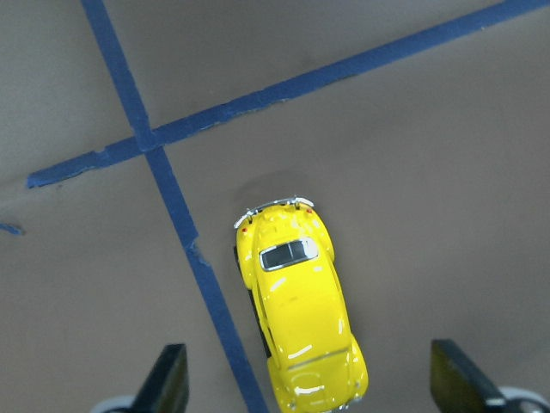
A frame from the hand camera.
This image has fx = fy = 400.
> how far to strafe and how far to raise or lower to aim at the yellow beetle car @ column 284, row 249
About 9 mm left and 37 mm up.
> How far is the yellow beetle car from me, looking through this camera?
It's about 185 mm away.
